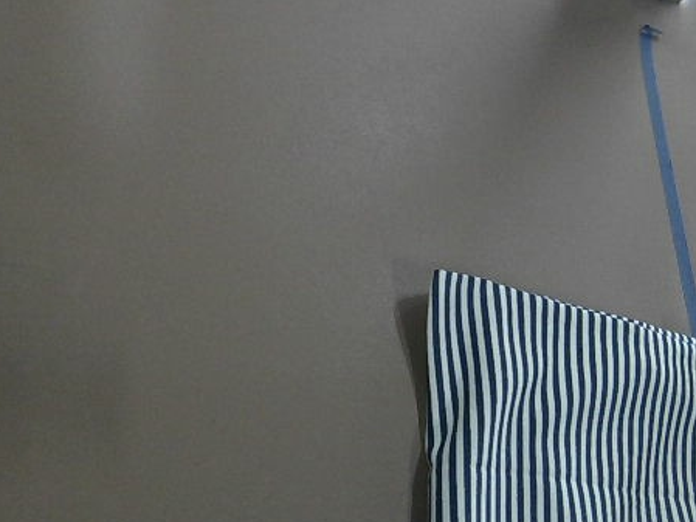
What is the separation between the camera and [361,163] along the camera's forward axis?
355 millimetres

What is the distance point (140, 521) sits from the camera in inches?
10.22

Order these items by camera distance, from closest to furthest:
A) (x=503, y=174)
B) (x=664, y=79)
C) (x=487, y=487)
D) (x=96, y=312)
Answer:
1. (x=96, y=312)
2. (x=487, y=487)
3. (x=503, y=174)
4. (x=664, y=79)

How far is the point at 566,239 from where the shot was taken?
385 millimetres

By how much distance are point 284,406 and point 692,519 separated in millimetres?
208

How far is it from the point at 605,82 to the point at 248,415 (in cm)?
30.5

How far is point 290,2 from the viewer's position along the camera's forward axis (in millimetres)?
377

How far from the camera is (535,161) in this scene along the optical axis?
397mm

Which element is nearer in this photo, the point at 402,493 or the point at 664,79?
the point at 402,493

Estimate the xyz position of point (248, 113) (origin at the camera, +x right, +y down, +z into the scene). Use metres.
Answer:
(-0.047, -0.069, 0.342)

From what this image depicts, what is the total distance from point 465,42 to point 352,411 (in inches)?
8.93

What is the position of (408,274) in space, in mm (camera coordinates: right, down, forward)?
(29, 7, 340)

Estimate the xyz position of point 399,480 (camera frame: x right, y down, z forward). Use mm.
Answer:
(21, 92, 300)

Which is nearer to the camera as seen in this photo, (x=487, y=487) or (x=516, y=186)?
(x=487, y=487)

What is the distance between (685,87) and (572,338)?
0.223 m

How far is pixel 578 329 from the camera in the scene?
356 mm

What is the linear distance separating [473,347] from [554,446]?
0.193 feet

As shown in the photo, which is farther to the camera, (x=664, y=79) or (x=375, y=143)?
(x=664, y=79)

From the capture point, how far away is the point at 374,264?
33.6cm

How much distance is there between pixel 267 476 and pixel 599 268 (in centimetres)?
21.2

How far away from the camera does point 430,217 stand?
35.7cm

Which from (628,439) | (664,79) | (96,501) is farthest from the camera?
(664,79)

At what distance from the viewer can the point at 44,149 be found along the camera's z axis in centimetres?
30.0
